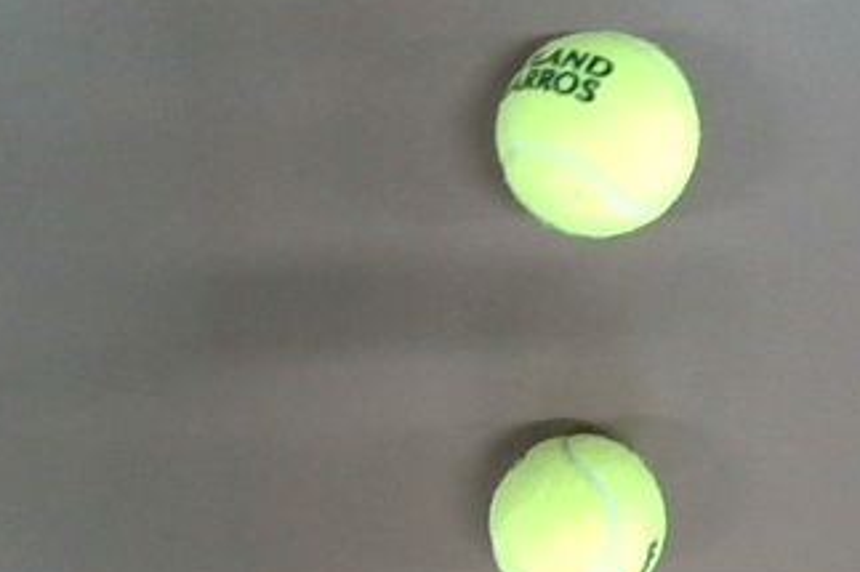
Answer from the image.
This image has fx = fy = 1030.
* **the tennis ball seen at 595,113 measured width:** 0.07 meters.
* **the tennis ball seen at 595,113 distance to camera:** 0.32 meters.
